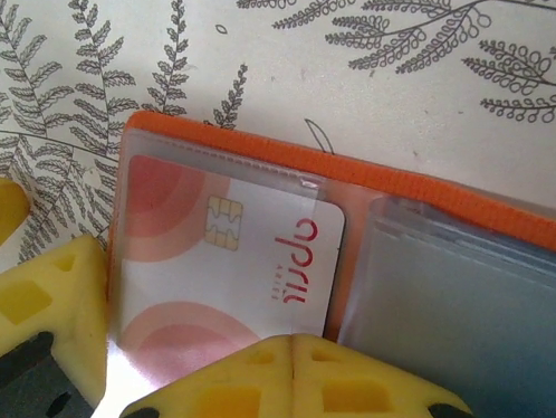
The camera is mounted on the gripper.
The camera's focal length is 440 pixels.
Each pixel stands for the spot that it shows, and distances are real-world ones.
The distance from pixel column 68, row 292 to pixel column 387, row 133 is 8 centimeters.
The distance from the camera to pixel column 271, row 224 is 9 centimeters.
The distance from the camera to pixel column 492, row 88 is 7 centimeters.
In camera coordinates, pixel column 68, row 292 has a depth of 10 centimeters.
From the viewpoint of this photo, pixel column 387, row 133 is 8 centimeters away.
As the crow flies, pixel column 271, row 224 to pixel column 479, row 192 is 4 centimeters.
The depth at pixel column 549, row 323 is 7 centimeters.
